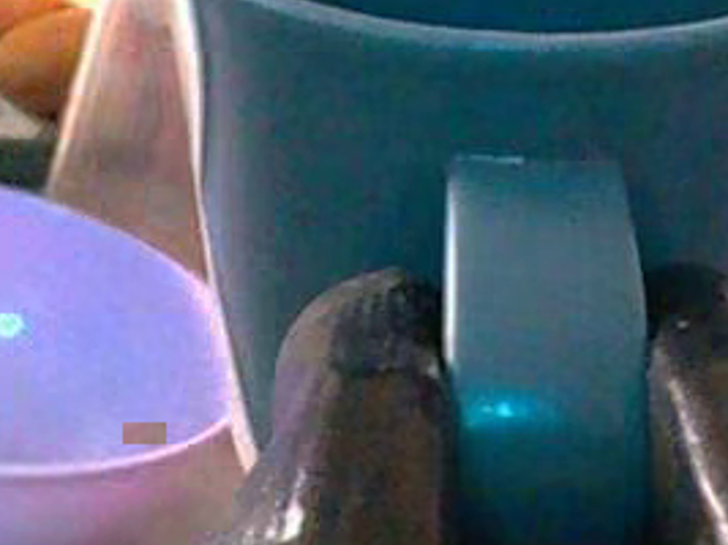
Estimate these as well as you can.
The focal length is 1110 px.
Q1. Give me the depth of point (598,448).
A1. 0.072 m

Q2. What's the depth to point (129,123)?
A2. 0.451 m

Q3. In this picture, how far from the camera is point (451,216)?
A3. 0.084 m

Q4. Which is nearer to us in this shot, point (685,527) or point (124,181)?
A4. point (685,527)

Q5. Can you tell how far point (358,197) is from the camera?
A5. 0.097 m

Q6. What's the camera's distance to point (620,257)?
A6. 0.080 m

